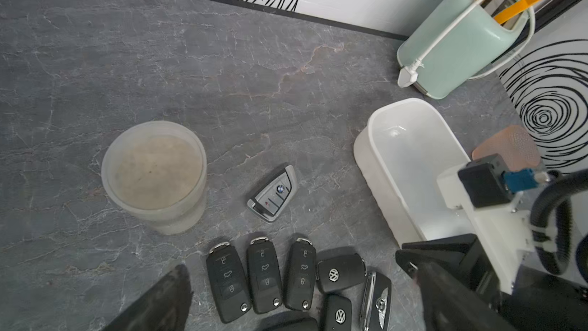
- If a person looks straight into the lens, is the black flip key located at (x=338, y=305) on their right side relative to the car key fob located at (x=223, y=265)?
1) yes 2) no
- 2
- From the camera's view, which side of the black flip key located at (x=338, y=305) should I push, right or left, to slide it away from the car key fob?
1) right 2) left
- 2
